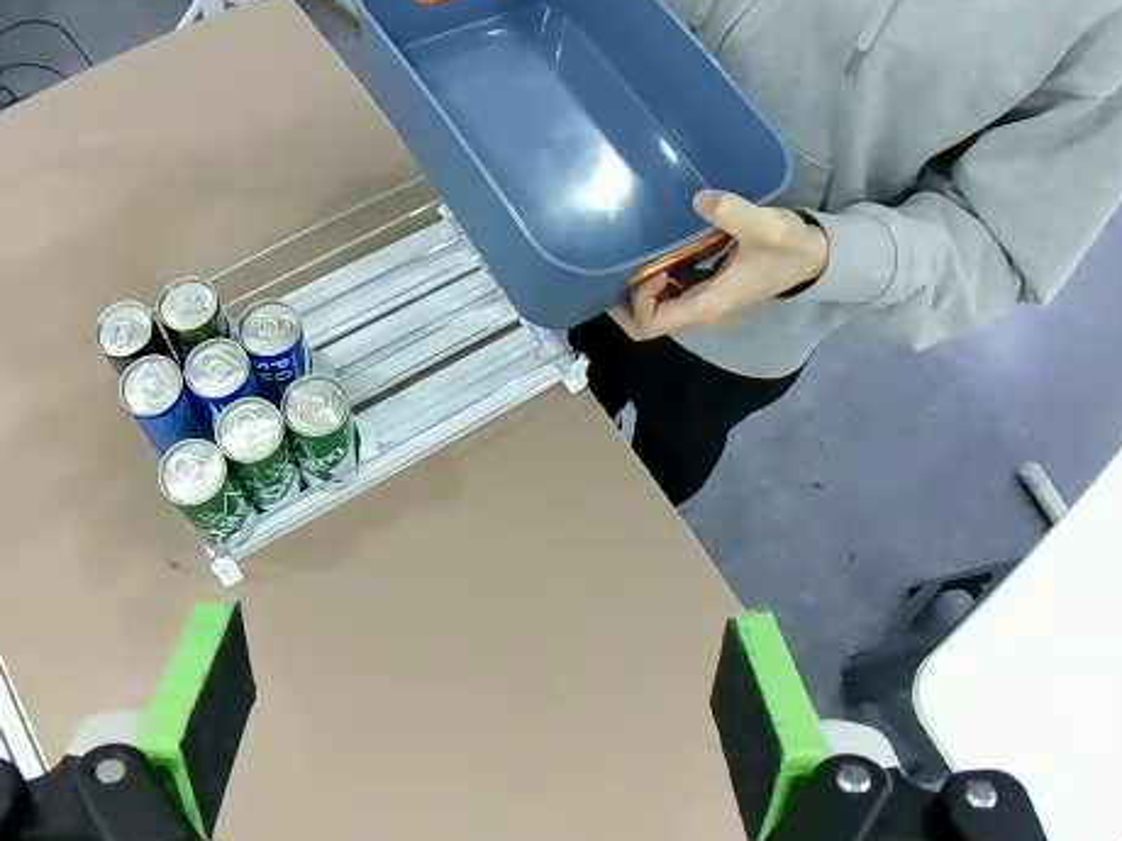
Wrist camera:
Tell me if the green can located at (x=318, y=422) would slide into a 81 mm opening without touching the sides. Reply YES or NO.
YES
